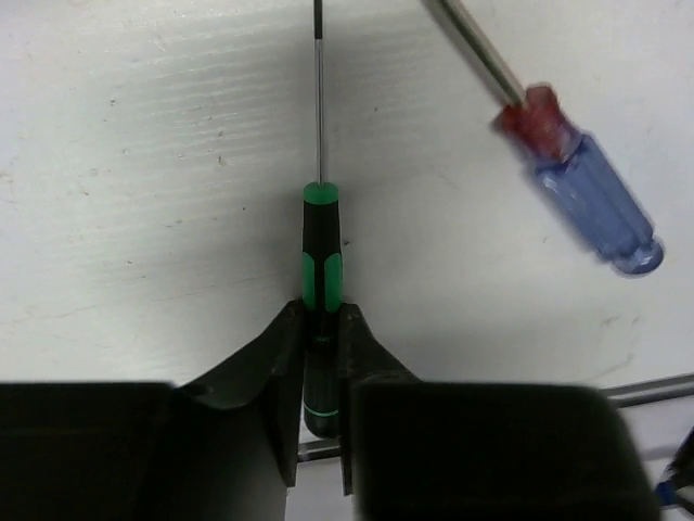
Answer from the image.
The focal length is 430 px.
Input: Is point 486,183 nearer than 20 cm to the camera or not? Write 1 for yes and 0 for no.
Output: 1
Input: Point 283,437 is how far from the camera, in cm? Number only.
Output: 8.5
Input: distance camera point 651,445
(Unit: cm) Number only.
Output: 21.5
